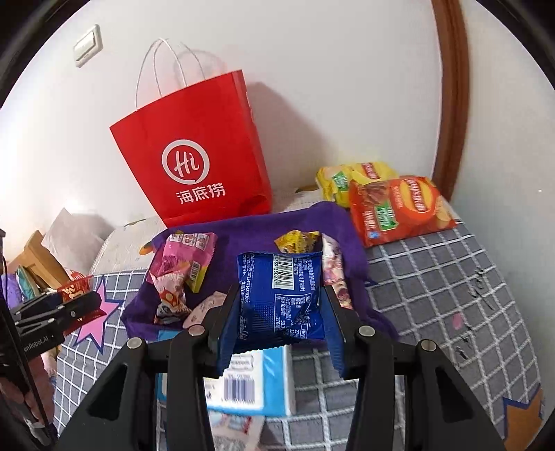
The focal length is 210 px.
I'd like to know how much farther the spot at (x=435, y=274) is than the blue snack packet located at (x=279, y=295) from where the camera is. No need to be exact.
The spot at (x=435, y=274) sits 0.15m further back.
I'd like to know the distance between the checked tablecloth located at (x=434, y=278) and the blue snack packet located at (x=279, y=295). No need to be exact.
About 0.27m apart.
The spot at (x=283, y=263) and the checked tablecloth located at (x=434, y=278): how much farther off is the second one? No need to be exact.
The checked tablecloth located at (x=434, y=278) is 0.13m farther back.
Estimate how far from the lens the spot at (x=444, y=344) is. No need to be exact.
Approximately 0.18m.
Camera-to-spot at (x=378, y=151) range? No need to be exact.
0.44m, roughly.
Estimate, in the real 3D scene, the distance from the spot at (x=435, y=274) to the spot at (x=283, y=263). No need to be exact.
Approximately 0.27m.
